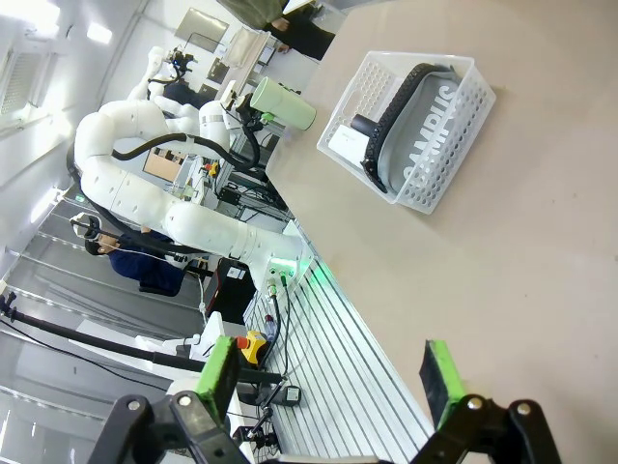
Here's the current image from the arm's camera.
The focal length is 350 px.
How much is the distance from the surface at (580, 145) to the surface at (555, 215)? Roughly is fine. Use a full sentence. The distance separating the surface at (580, 145) and the surface at (555, 215) is roughly 8 cm.
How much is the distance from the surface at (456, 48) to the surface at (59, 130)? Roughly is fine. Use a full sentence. The distance separating the surface at (456, 48) and the surface at (59, 130) is roughly 391 cm.
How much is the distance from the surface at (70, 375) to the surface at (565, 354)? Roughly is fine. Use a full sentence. The distance separating the surface at (70, 375) and the surface at (565, 354) is roughly 327 cm.
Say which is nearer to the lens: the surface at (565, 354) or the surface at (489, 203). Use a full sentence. Looking at the surface at (565, 354) and the surface at (489, 203), the camera sits closer to the surface at (565, 354).
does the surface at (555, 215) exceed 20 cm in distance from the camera yes
